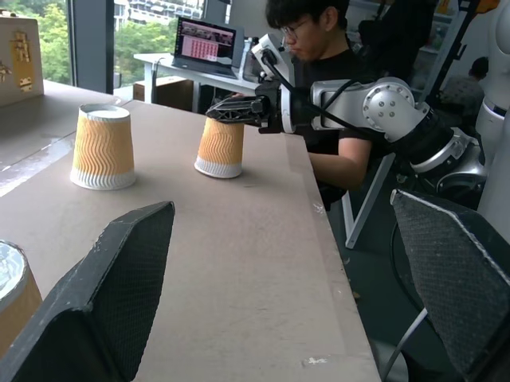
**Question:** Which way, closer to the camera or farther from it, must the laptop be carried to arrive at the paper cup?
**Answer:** Closer.

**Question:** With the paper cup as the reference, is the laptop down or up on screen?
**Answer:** Up.

